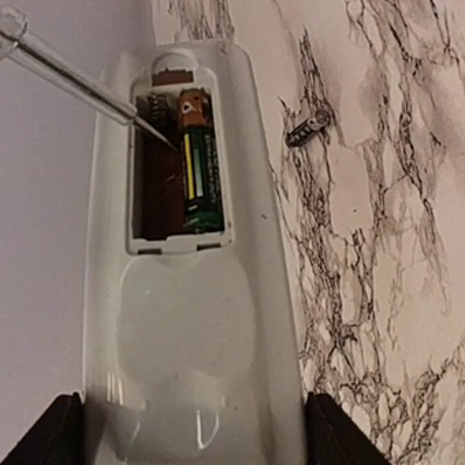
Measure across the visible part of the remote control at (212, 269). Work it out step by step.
Real size: about 4.7 cm
Edge pixels: (87, 273), (286, 267)
Size in pixels = sqrt((286 - 87)^2 + (273 - 267)^2) = 199 px
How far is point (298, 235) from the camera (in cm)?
31.5
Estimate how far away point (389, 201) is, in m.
0.221
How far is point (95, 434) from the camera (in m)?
0.083
